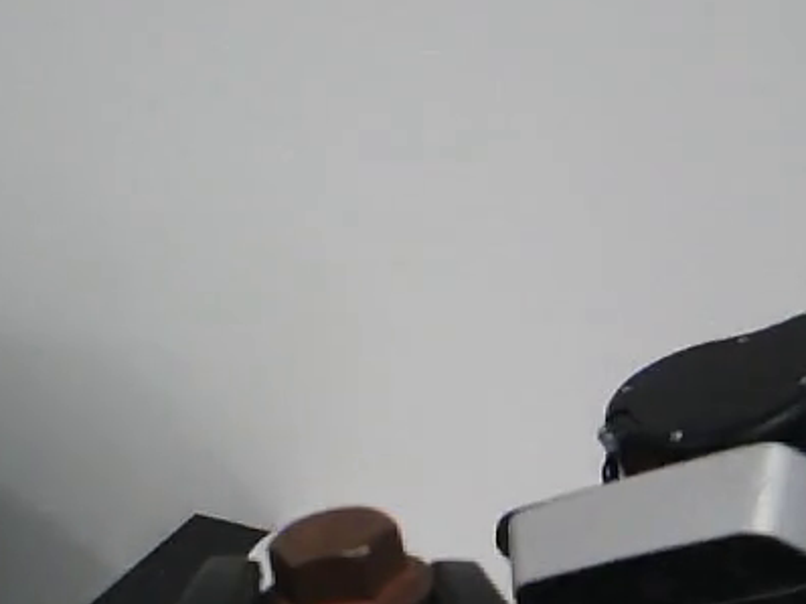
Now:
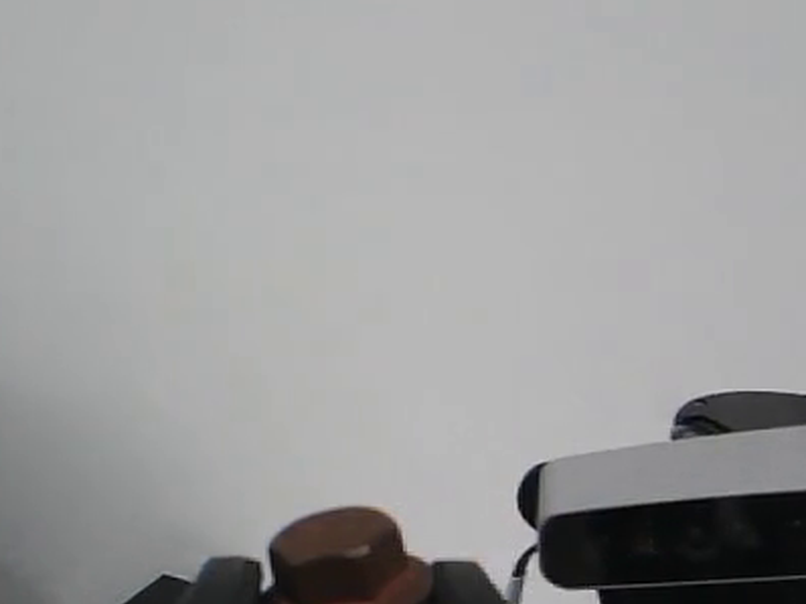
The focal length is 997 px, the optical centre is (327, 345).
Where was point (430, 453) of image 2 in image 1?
[461, 382]
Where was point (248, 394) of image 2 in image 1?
[269, 331]
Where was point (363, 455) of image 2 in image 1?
[392, 387]
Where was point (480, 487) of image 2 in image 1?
[515, 414]
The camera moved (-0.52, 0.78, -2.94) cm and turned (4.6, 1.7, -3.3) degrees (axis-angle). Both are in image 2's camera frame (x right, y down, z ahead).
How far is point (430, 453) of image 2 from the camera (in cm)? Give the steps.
Match in image 1: (461, 382)
Lens distortion: small
With the camera's turn undone = (461, 382) rotated by (-4.6, -1.7, 3.3) degrees = (427, 469)
Parallax in y = 469 − 453 = 16 px
Pixels from centre = 469 − 345 = 124 px
Depth = (focal length × move down − pixels from centre × move ahead) / parallax = (997 × 0.78 − 124 × (-2.94)) / 16 = (777.66 − (-364.56)) / 16 = 1142.22 / 16 = 71.4 cm
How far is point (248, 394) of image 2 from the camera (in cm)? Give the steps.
Match in image 1: (269, 331)
Lens distortion: small
With the camera's turn undone = (269, 331) rotated by (-4.6, -1.7, 3.3) degrees = (238, 407)
Parallax in y = 407 − 394 = 13 px
Pixels from centre = 407 − 345 = 62 px
Depth = (focal length × move down − pixels from centre × move ahead) / parallax = (997 × 0.78 − 62 × (-2.94)) / 13 = (777.66 − (-182.28)) / 13 = 959.94 / 13 = 73.8 cm
